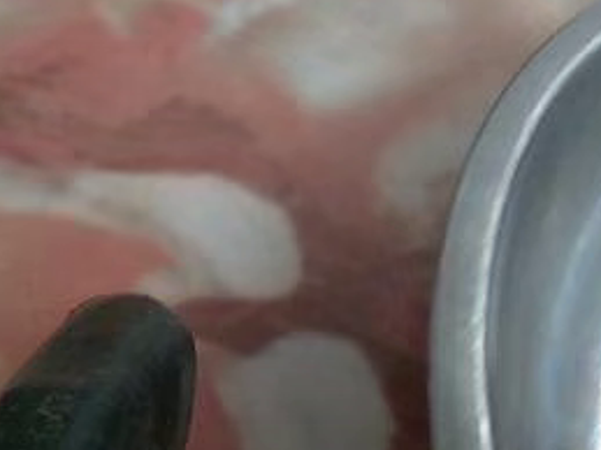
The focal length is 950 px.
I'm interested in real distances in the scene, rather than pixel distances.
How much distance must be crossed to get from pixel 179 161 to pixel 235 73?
0.89 inches

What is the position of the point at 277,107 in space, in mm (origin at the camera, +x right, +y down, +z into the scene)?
(-3, -19, 158)

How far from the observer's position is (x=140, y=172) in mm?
146

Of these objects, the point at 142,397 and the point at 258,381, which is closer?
the point at 142,397

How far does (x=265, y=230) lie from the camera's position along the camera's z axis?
0.14 metres

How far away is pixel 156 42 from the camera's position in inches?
6.53

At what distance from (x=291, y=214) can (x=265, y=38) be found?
0.134ft

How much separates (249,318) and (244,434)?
0.059 ft

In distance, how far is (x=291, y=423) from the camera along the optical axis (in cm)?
12.1

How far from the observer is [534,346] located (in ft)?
0.39

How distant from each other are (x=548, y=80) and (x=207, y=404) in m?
0.06

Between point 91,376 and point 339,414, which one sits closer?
point 91,376

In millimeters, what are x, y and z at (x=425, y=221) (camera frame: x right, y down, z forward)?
(20, 0, 145)

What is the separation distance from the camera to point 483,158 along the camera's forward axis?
118 mm

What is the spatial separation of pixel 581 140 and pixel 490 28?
53 mm

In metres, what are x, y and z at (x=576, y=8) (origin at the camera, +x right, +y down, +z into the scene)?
(0.055, -0.043, 0.187)

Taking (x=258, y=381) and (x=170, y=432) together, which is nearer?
(x=170, y=432)

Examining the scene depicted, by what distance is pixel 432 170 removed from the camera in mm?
153

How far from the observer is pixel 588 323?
13.0 centimetres

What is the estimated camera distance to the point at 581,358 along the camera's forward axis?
12.6 cm

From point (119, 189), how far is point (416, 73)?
0.06 meters
